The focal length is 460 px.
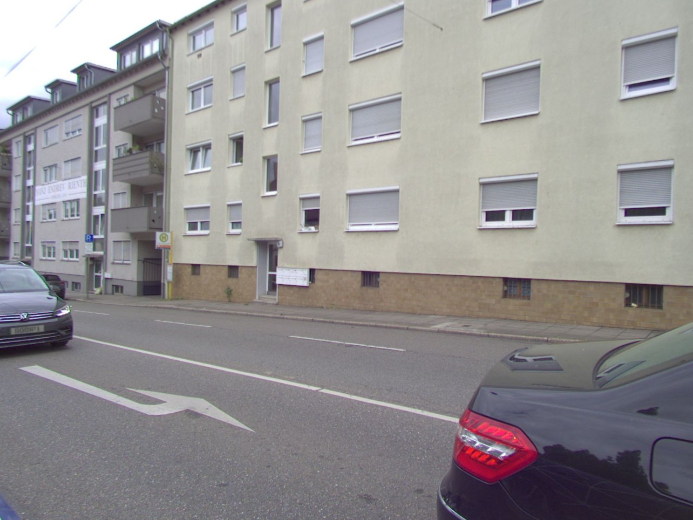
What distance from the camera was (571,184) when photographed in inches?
456

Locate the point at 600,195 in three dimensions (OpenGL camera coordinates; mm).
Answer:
(6124, 1513, -11160)

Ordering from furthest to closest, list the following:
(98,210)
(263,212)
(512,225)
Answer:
(98,210) > (263,212) > (512,225)

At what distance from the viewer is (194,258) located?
72.5 ft

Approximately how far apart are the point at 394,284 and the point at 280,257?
5.40 meters

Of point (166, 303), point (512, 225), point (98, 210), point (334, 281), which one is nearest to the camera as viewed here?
point (512, 225)

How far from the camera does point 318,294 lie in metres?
17.1

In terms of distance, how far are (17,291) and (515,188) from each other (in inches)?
459

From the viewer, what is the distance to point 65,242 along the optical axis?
3243 cm

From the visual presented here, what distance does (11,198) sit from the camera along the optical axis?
1575 inches

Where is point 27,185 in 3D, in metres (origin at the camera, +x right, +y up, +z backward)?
(-25.95, 5.88, -37.99)

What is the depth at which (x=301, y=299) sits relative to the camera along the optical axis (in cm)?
1754

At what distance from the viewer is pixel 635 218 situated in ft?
35.5

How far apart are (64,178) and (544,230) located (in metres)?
33.0

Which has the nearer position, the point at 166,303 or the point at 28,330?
the point at 28,330

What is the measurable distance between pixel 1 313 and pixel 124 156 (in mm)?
19081

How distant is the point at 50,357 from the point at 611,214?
11953 millimetres

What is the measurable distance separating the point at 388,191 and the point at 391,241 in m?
1.62

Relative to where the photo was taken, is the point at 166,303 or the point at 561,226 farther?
the point at 166,303

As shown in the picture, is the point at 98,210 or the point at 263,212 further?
the point at 98,210

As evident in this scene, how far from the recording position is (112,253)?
1098 inches

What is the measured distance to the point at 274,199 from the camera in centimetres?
1864

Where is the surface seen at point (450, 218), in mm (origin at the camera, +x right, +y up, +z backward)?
(3064, 1190, -13663)
